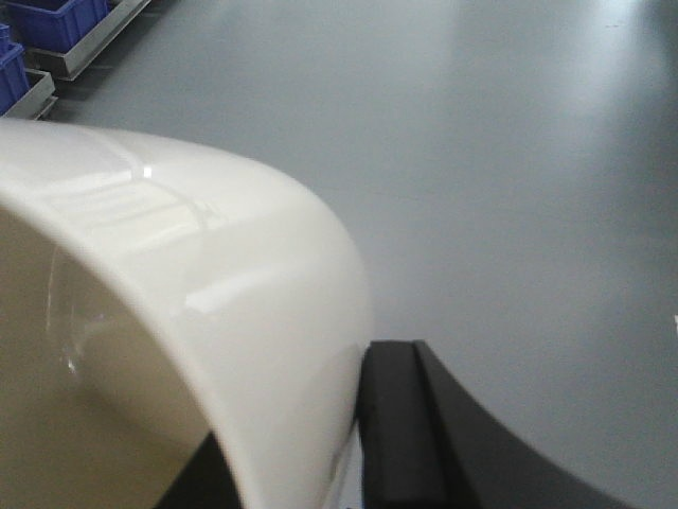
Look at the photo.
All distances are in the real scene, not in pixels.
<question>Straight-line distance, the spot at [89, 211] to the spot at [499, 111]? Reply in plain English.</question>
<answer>1.957 meters or so.</answer>
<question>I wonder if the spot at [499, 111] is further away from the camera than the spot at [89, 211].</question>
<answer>Yep.</answer>
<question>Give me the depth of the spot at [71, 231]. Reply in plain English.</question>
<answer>0.071 meters or so.</answer>
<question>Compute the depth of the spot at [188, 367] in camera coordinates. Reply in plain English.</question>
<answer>Maybe 0.072 meters.</answer>
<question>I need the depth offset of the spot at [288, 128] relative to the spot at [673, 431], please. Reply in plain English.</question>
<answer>0.823 meters more distance.</answer>
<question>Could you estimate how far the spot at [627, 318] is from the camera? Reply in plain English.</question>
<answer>Approximately 1.275 meters.</answer>
